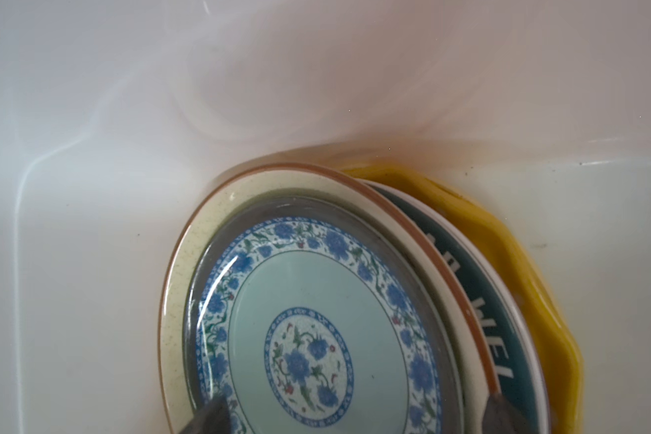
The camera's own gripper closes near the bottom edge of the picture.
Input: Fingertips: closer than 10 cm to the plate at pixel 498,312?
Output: Yes.
